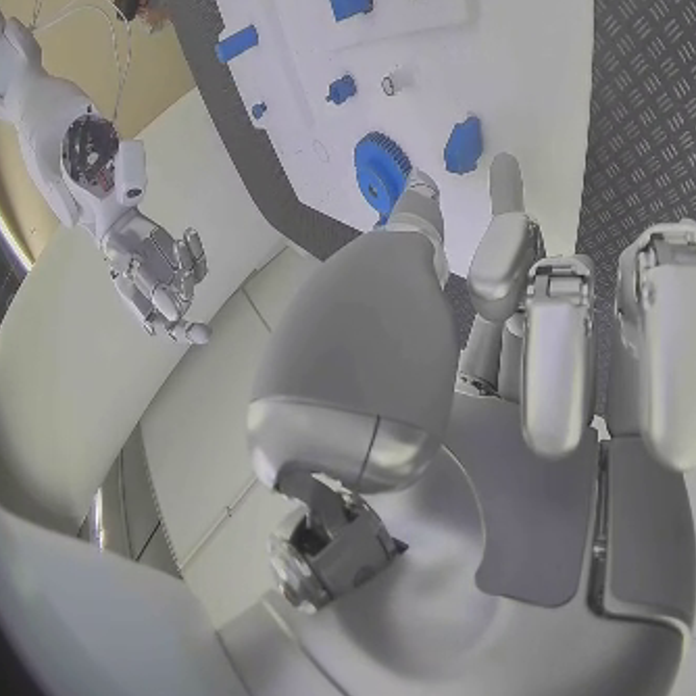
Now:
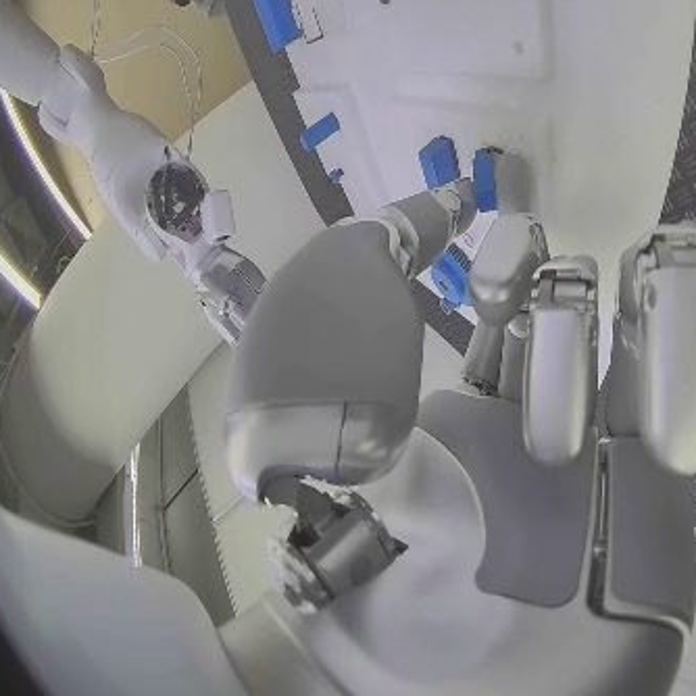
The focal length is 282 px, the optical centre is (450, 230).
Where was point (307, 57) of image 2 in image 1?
out of view
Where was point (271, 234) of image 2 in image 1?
[218, 250]
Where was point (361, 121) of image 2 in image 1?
[280, 26]
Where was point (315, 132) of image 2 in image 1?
[230, 44]
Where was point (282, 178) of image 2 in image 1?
[227, 190]
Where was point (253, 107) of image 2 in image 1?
[194, 110]
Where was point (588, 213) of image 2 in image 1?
out of view
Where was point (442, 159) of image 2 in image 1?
out of view
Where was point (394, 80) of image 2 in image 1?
out of view
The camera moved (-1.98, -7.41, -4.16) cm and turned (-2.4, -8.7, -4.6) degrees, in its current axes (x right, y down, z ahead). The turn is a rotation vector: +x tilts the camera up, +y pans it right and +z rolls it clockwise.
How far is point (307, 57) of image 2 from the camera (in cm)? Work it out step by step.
In image 1: out of view, so can't triangulate
Depth: about 25.1 cm
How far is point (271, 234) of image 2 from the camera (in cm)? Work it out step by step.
In image 1: (218, 250)
Lens distortion: too large to triangulate
Depth: about 137.6 cm
